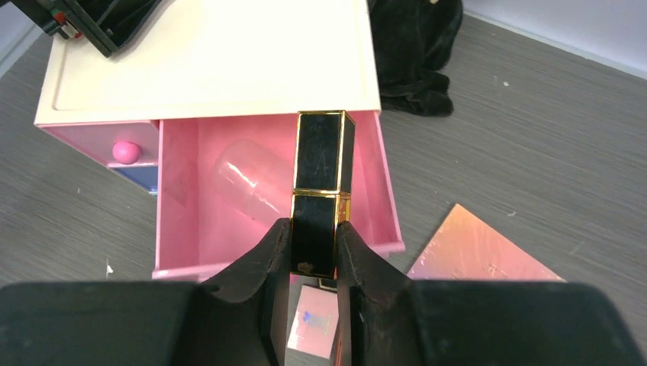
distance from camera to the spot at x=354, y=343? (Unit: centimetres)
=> 8.2 centimetres
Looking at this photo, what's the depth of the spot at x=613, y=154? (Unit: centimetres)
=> 48.2 centimetres
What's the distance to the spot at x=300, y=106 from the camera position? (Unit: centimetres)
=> 22.3 centimetres
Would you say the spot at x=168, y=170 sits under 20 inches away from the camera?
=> yes
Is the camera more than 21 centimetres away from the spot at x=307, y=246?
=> no
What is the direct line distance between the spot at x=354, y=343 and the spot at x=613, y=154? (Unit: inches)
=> 23.2 inches
